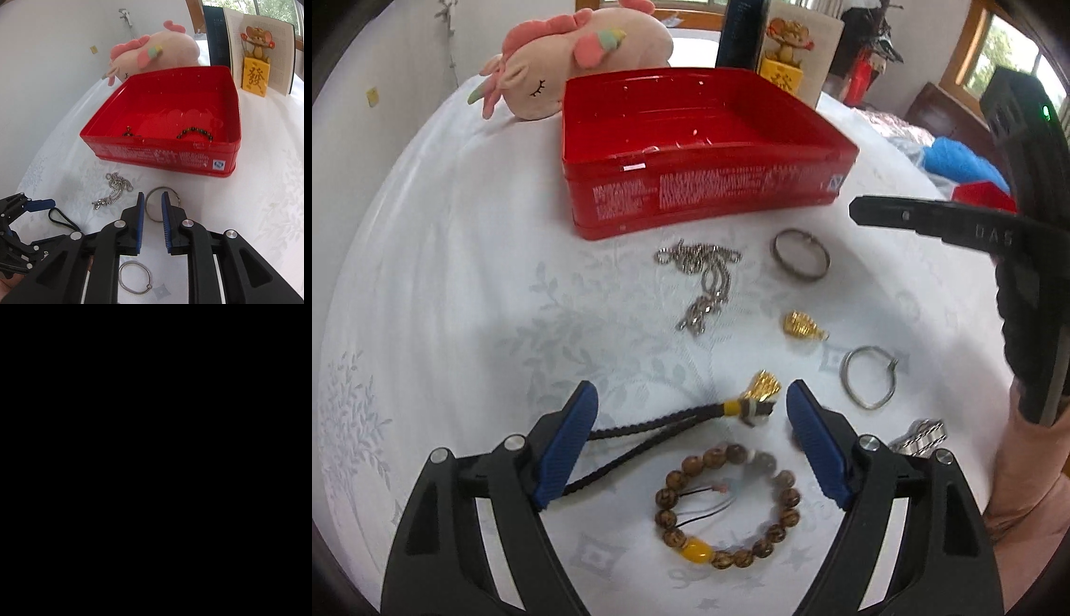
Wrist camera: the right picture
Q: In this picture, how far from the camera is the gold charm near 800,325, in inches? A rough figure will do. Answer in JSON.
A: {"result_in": 7}
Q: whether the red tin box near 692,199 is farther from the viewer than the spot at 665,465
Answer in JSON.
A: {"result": true}
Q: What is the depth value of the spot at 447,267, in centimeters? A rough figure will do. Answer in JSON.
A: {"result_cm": 18}
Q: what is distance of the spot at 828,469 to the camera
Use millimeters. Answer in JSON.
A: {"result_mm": 72}
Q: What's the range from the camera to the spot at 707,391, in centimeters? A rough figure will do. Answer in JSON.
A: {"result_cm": 16}
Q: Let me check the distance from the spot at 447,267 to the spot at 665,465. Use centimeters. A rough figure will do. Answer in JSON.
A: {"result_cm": 23}
